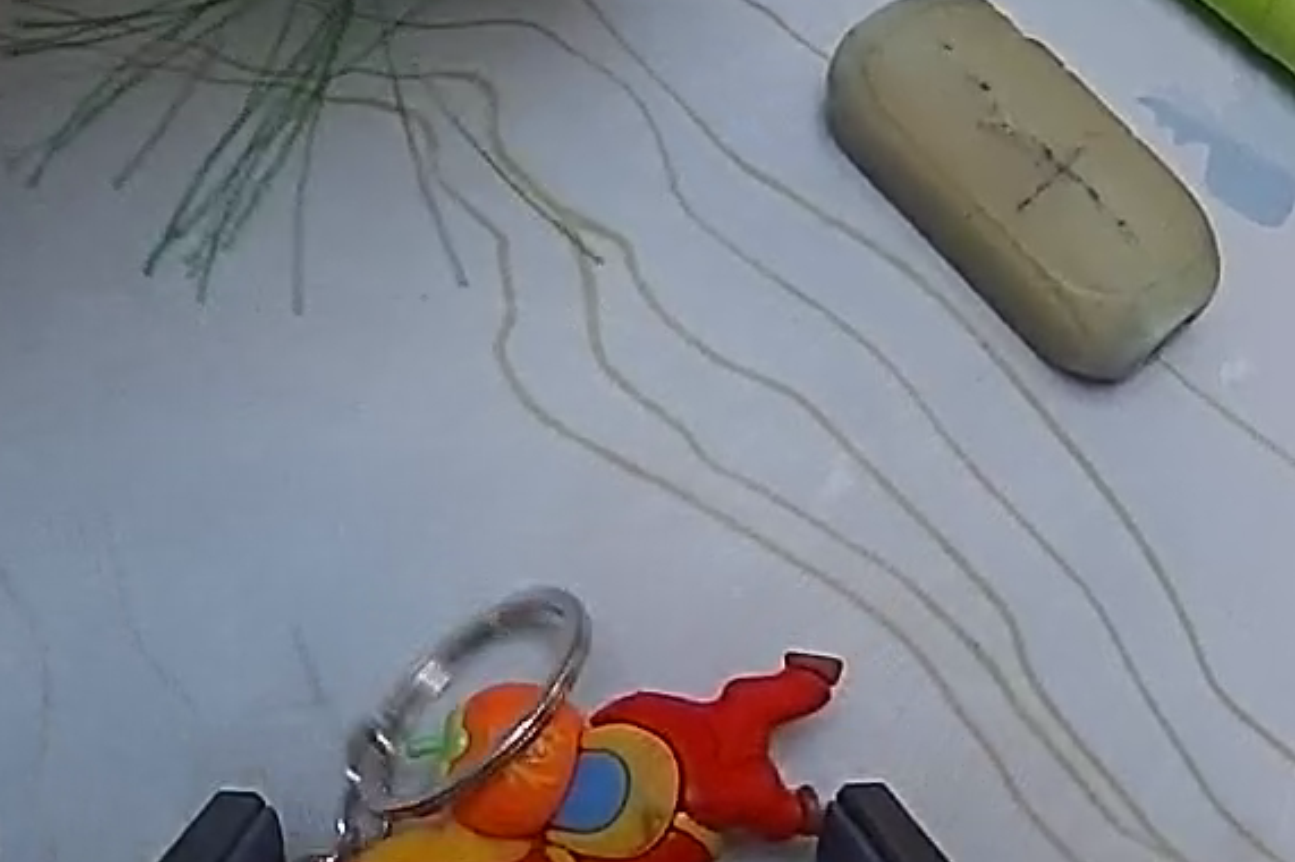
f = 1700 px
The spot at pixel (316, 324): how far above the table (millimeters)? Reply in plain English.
It's 0 millimeters up.
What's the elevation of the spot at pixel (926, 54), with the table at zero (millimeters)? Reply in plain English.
It's 15 millimeters up.
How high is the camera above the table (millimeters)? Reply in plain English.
It's 179 millimeters up.
